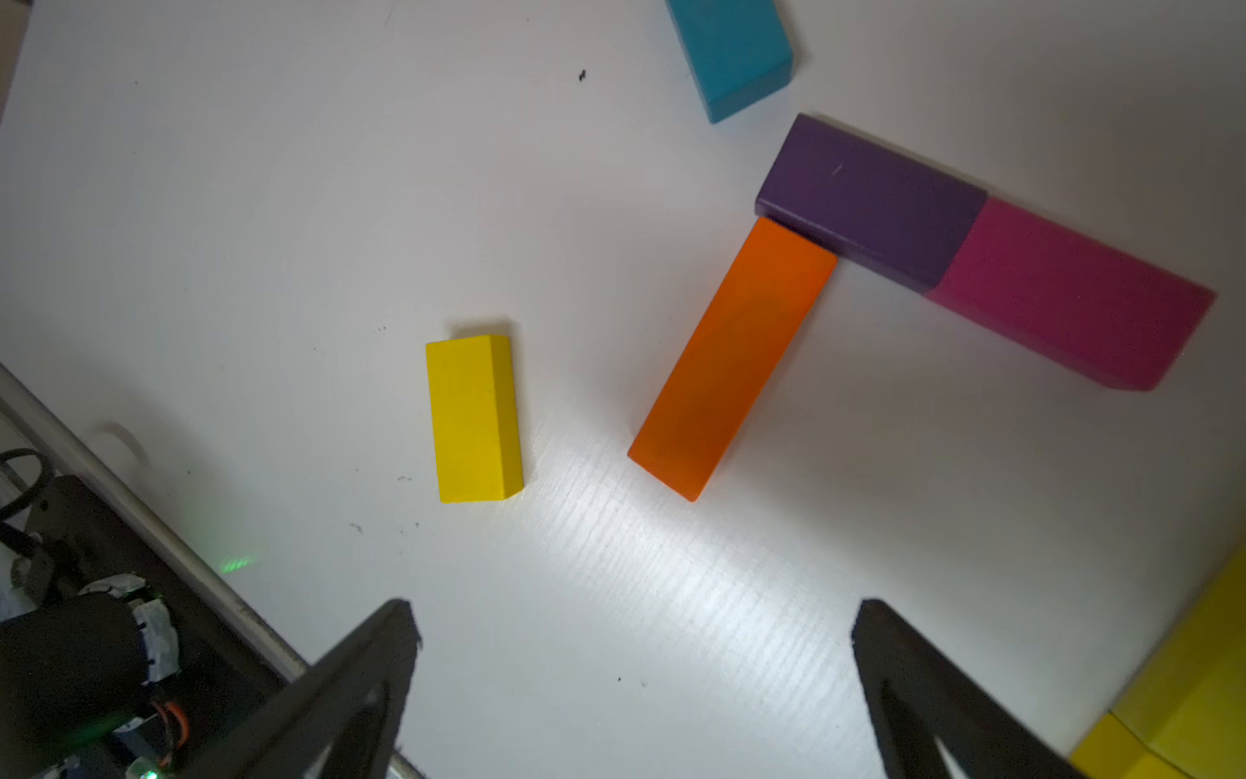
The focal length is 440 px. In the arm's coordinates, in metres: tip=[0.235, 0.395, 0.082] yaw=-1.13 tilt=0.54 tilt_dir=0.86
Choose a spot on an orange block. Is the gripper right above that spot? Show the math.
Orange block: at (735, 358)
Where the gripper would land: (671, 536)
Offset right in the image ~ 0.023 m
Offset up in the image ~ 0.061 m
Image right, in the arm's axes = (cos(yaw), sin(yaw)) = (cos(-1.13), sin(-1.13)) = (0.427, -0.904)
Image up, in the arm's axes = (-sin(yaw), cos(yaw)) = (0.904, 0.427)
Move = offset right * image right + offset up * image up = 0.023 * (0.427, -0.904) + 0.061 * (0.904, 0.427) = (0.065, 0.005) m
Goal = tip + move = (0.235, 0.395) + (0.065, 0.005) = (0.300, 0.400) m
Length of the move = sqrt(0.065**2 + 0.005**2) = 0.065 m
Lined up (within 0.02 m)? 0.065 >= 0.02, so no
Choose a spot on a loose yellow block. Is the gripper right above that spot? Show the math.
Loose yellow block: at (476, 417)
Where the gripper would land: (671, 536)
Offset right in the image ~ -0.075 m
Offset up in the image ~ 0.041 m
Image right, in the arm's axes = (cos(yaw), sin(yaw)) = (cos(-1.13), sin(-1.13)) = (0.427, -0.904)
Image up, in the arm's axes = (-sin(yaw), cos(yaw)) = (0.904, 0.427)
Move = offset right * image right + offset up * image up = -0.075 * (0.427, -0.904) + 0.041 * (0.904, 0.427) = (0.005, 0.085) m
Goal = tip + move = (0.235, 0.395) + (0.005, 0.085) = (0.240, 0.480) m
Length of the move = sqrt(0.005**2 + 0.085**2) = 0.085 m
Lined up (within 0.02 m)? 0.085 >= 0.02, so no
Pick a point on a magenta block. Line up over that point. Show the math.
Magenta block: at (1071, 297)
Where the gripper would land: (671, 536)
Offset right in the image ~ 0.115 m
Offset up in the image ~ 0.075 m
Image right, in the arm's axes = (cos(yaw), sin(yaw)) = (cos(-1.13), sin(-1.13)) = (0.427, -0.904)
Image up, in the arm's axes = (-sin(yaw), cos(yaw)) = (0.904, 0.427)
Move = offset right * image right + offset up * image up = 0.115 * (0.427, -0.904) + 0.075 * (0.904, 0.427) = (0.117, -0.072) m
Goal = tip + move = (0.235, 0.395) + (0.117, -0.072) = (0.352, 0.323) m
Length of the move = sqrt(0.117**2 + (-0.072)**2) = 0.137 m
Lined up already (within 0.02 m)? 0.137 >= 0.02, so no
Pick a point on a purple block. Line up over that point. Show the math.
Purple block: at (870, 210)
Where the gripper would land: (671, 536)
Offset right in the image ~ 0.064 m
Offset up in the image ~ 0.103 m
Image right, in the arm's axes = (cos(yaw), sin(yaw)) = (cos(-1.13), sin(-1.13)) = (0.427, -0.904)
Image up, in the arm's axes = (-sin(yaw), cos(yaw)) = (0.904, 0.427)
Move = offset right * image right + offset up * image up = 0.064 * (0.427, -0.904) + 0.103 * (0.904, 0.427) = (0.120, -0.014) m
Goal = tip + move = (0.235, 0.395) + (0.120, -0.014) = (0.355, 0.381) m
Length of the move = sqrt(0.120**2 + (-0.014)**2) = 0.121 m
Lined up already (within 0.02 m)? 0.121 >= 0.02, so no
